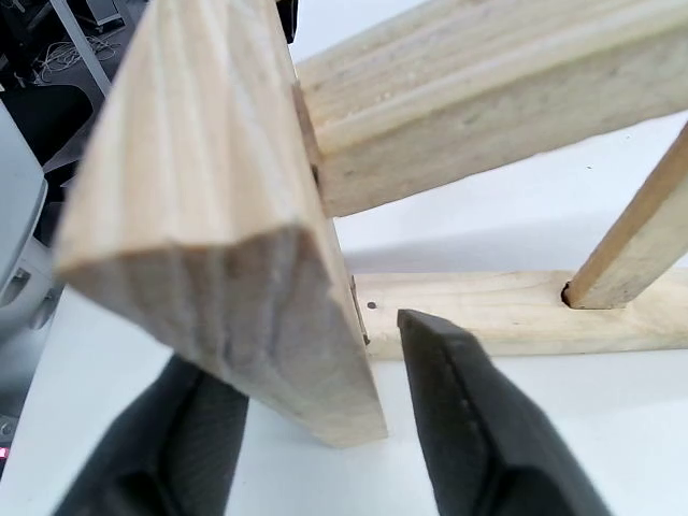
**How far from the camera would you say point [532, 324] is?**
14.3 centimetres

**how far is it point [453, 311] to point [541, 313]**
3.8 centimetres

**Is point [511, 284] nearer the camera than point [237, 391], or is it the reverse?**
Point [237, 391]

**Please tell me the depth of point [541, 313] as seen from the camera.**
14.5 centimetres

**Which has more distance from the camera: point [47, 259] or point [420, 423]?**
Point [47, 259]

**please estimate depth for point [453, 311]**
14.8 centimetres

